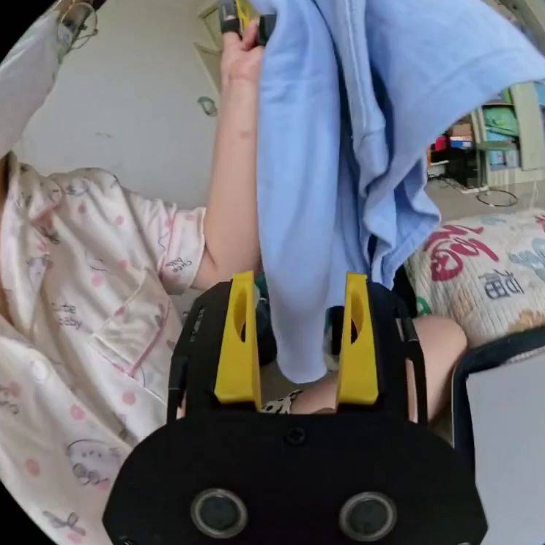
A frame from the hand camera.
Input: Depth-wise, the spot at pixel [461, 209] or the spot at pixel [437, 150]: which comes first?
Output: the spot at pixel [461, 209]
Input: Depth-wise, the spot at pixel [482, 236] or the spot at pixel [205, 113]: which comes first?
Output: the spot at pixel [482, 236]
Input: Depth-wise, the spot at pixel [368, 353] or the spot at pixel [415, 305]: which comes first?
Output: the spot at pixel [368, 353]
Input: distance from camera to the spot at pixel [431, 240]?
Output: 404 mm
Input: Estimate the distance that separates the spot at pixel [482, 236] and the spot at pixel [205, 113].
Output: 1824 mm
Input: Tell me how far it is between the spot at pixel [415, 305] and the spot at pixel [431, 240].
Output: 166 mm
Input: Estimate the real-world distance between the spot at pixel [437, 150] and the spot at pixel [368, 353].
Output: 2536 mm
